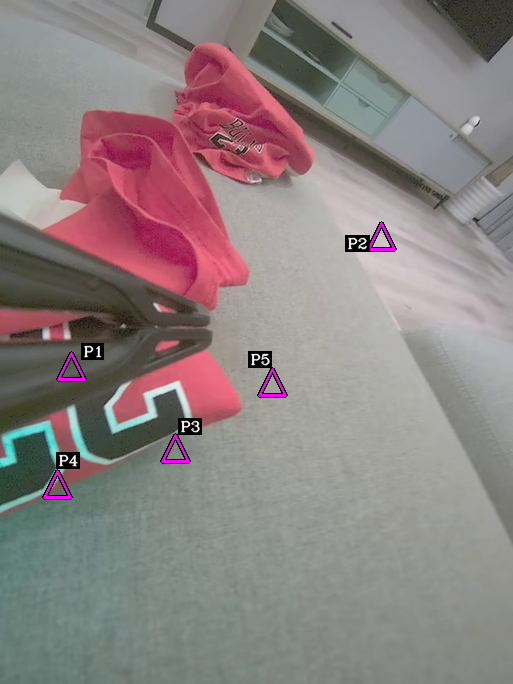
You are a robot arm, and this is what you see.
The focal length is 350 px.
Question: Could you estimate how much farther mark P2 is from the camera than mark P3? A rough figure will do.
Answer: ~63 inches

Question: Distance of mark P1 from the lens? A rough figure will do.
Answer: ~2 inches

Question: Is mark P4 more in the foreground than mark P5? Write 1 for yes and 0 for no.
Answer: 1

